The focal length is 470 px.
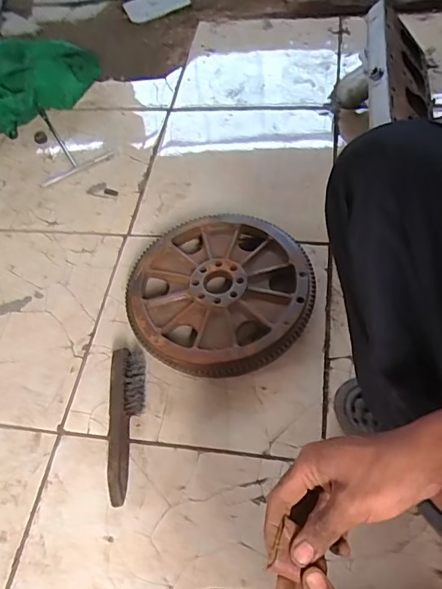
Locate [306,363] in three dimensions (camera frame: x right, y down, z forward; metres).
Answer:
(0.140, 0.114, 0.774)

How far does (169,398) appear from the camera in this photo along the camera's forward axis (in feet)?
2.49

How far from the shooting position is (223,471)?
2.267 feet

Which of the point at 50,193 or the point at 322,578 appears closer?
the point at 322,578

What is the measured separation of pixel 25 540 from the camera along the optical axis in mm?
663

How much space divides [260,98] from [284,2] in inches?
13.80

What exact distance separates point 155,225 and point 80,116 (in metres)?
0.43

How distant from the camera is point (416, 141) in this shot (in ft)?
1.28

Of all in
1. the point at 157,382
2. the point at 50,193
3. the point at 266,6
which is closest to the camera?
the point at 157,382

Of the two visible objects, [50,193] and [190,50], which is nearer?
[50,193]

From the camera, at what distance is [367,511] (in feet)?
1.11

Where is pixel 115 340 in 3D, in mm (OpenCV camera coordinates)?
(-183, 80, 823)

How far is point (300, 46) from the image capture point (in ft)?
4.14

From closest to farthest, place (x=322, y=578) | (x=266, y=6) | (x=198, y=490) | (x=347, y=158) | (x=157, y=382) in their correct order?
(x=322, y=578) → (x=347, y=158) → (x=198, y=490) → (x=157, y=382) → (x=266, y=6)

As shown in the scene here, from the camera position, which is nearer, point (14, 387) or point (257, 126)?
point (14, 387)

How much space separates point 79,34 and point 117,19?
125mm

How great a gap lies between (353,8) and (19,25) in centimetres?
97.4

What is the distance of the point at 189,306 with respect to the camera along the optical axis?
0.81m

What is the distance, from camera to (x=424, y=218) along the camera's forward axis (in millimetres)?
375

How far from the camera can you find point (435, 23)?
3.968ft

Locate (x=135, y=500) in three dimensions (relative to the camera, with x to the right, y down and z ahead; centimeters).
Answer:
(-12.2, 29.5, 67.7)

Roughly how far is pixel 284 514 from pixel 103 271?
25.32 inches

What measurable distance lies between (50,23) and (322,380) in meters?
1.27
